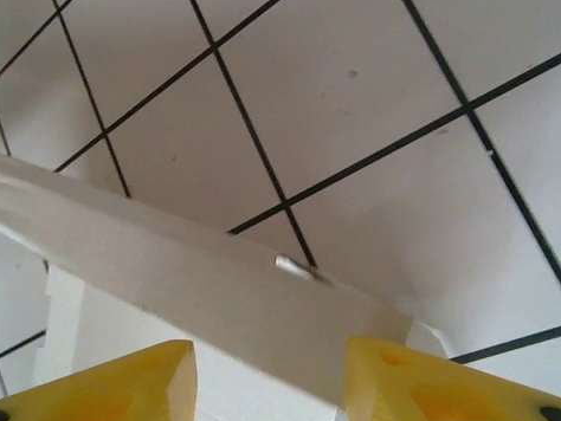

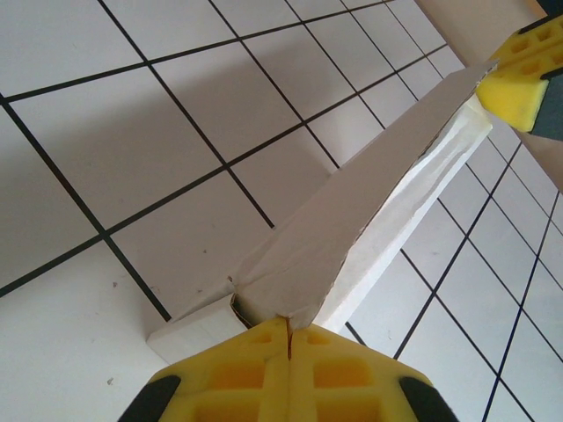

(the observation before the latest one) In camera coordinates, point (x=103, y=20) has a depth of 30 centimetres.
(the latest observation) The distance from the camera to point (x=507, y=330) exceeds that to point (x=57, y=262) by 17 centimetres.
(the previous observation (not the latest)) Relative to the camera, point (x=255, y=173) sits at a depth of 26 centimetres.
